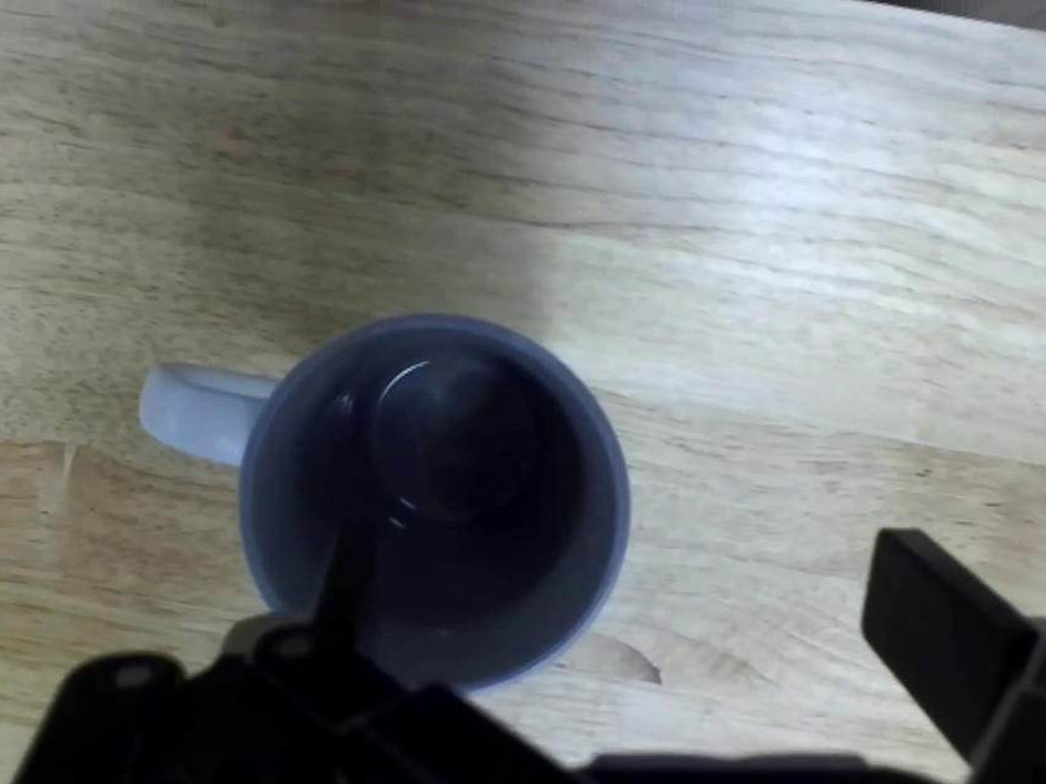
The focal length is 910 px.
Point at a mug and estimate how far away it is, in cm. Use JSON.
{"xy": [428, 432], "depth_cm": 31.7}
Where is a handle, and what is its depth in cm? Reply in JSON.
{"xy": [201, 401], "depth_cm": 21.7}
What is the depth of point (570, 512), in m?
0.250
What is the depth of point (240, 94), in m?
0.305
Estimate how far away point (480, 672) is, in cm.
20.4
